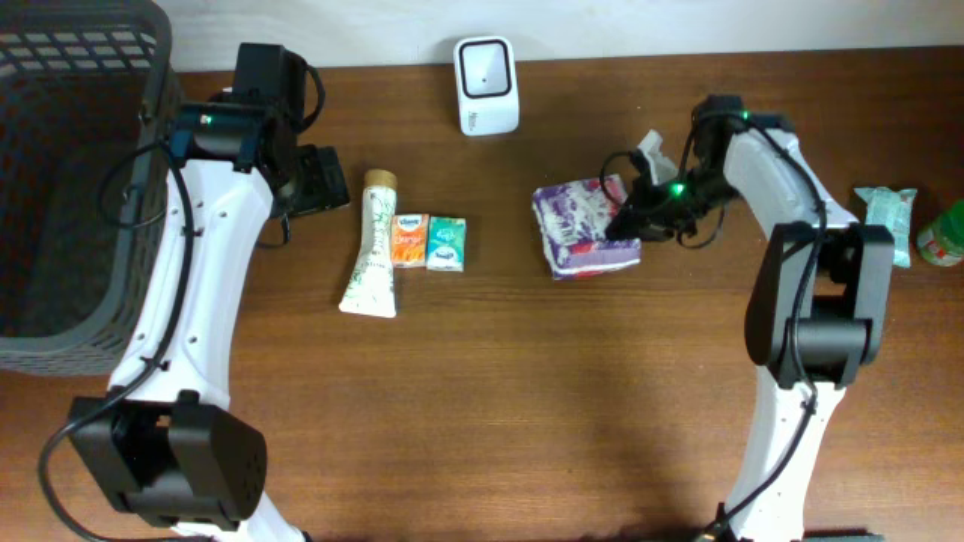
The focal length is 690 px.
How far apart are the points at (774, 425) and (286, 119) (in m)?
0.505
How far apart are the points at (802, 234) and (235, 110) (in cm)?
45.1
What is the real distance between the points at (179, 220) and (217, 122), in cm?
8.2
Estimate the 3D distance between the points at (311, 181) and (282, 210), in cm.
4.4
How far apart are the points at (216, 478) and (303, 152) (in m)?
0.363
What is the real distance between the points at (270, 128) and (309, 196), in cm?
17.9
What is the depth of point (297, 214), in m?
0.700
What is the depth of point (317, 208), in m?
0.704
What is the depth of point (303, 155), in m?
0.701
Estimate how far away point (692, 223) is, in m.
0.890
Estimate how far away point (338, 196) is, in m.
0.725
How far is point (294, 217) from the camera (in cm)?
70.7
